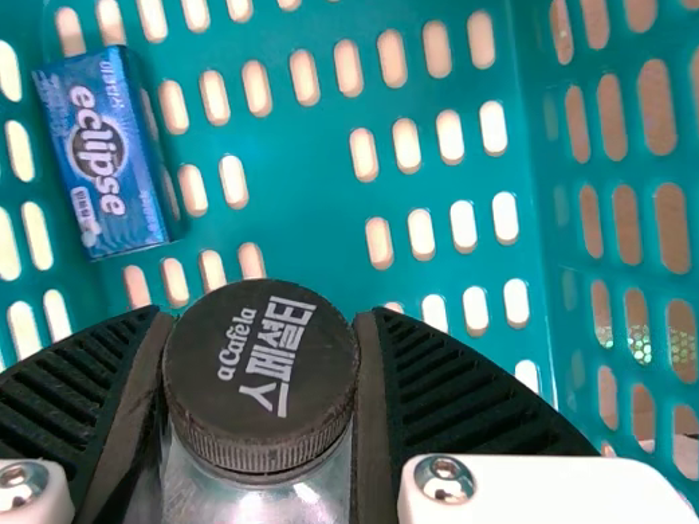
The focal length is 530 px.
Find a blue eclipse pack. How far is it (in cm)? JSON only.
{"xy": [108, 149], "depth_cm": 20.0}
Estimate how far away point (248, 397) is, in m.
0.096
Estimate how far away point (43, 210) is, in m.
0.200
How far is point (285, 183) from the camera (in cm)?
22.2
